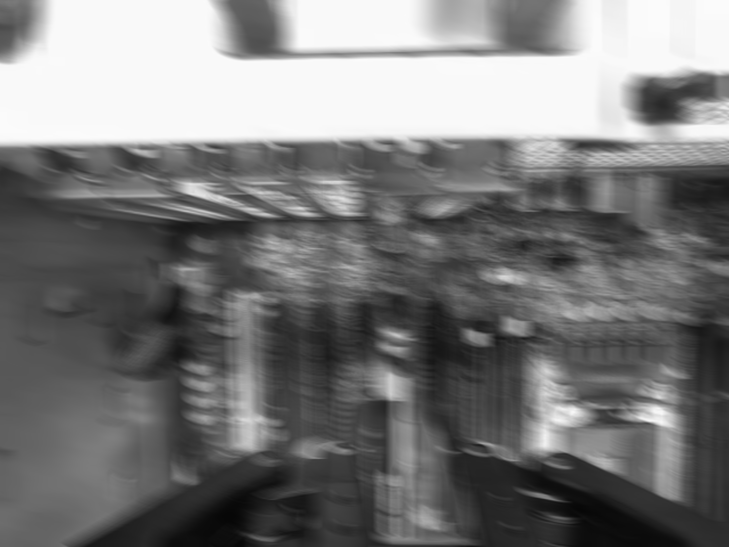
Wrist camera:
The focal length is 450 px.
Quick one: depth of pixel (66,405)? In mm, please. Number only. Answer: 159
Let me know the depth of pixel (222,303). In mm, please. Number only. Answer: 240
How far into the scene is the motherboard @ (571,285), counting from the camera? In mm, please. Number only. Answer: 243
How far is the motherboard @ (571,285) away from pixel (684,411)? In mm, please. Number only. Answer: 96
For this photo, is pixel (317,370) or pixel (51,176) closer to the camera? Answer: pixel (51,176)
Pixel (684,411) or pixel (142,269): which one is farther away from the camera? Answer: pixel (684,411)
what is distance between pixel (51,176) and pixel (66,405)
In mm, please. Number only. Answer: 83
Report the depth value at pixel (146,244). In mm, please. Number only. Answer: 216
